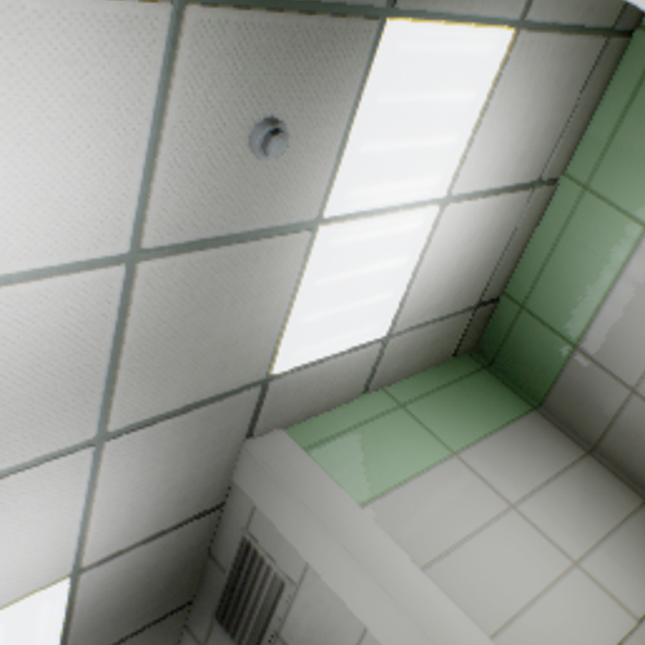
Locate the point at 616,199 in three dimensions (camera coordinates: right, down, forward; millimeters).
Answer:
(1922, -793, 5127)

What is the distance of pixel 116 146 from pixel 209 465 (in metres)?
2.22

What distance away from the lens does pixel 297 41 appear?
3060 mm

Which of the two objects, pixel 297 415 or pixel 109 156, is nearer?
pixel 109 156

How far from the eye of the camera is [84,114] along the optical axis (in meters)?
2.65

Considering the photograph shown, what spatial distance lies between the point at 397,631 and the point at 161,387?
1.72 metres

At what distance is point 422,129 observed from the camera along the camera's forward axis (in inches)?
155

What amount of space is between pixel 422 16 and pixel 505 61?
0.80m

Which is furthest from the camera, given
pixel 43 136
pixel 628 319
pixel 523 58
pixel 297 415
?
pixel 628 319

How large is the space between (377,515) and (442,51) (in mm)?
2485

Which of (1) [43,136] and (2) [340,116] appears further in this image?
(2) [340,116]

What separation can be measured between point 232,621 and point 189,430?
1.72 m

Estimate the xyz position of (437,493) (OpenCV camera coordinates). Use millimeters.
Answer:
(713, 1038, 4790)

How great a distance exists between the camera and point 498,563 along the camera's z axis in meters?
4.46

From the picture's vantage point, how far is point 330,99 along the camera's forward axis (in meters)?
3.37

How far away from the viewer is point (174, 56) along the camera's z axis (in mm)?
2758

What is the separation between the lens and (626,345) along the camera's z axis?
5.28m

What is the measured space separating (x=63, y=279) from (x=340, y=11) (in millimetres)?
1455

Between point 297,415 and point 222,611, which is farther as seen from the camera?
point 222,611

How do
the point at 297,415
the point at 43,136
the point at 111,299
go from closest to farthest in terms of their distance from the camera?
the point at 43,136 < the point at 111,299 < the point at 297,415

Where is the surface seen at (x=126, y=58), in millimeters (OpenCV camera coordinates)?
(-610, -832, 2628)

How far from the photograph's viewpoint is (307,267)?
4009 mm

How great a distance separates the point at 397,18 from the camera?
133 inches
